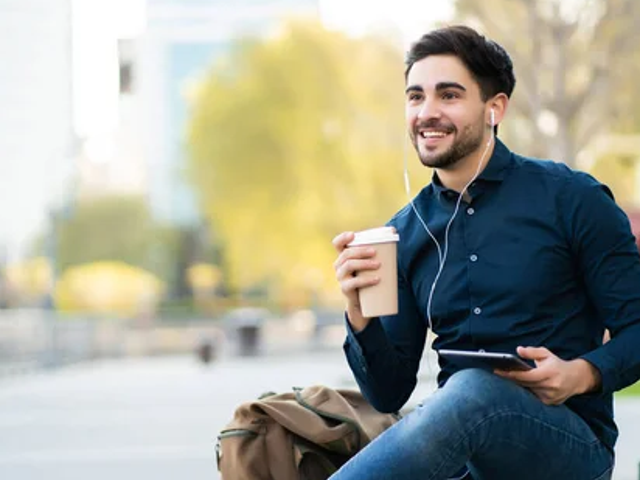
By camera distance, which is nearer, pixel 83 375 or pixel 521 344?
pixel 521 344

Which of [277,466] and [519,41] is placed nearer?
[277,466]

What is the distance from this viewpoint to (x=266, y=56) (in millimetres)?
40581

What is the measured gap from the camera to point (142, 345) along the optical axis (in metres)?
44.5

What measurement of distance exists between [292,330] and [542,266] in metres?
41.7

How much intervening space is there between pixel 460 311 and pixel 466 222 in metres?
0.25

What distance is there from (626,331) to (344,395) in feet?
3.35

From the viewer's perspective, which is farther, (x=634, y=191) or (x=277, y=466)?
(x=634, y=191)

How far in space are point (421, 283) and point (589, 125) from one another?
1913 centimetres

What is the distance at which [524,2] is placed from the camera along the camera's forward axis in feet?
68.0

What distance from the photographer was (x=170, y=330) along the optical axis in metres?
47.1

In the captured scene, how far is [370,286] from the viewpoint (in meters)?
3.56

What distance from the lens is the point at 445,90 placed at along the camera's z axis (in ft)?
12.5

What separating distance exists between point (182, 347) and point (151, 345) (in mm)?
1588

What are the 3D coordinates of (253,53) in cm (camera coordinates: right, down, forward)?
(-196, -553, 4111)

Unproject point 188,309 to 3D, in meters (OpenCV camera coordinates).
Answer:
(-6.32, 3.37, 66.76)

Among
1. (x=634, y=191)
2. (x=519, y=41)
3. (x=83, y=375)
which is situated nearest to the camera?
(x=519, y=41)

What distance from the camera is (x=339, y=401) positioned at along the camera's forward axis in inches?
163

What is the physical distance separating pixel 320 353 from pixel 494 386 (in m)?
37.5

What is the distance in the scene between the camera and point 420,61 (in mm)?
3846

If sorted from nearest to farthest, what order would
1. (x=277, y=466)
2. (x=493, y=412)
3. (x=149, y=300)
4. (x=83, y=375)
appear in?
(x=493, y=412) → (x=277, y=466) → (x=83, y=375) → (x=149, y=300)

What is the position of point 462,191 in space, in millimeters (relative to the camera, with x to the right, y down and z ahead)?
(395, -134, 3853)

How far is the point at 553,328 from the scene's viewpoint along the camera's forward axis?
12.1 feet
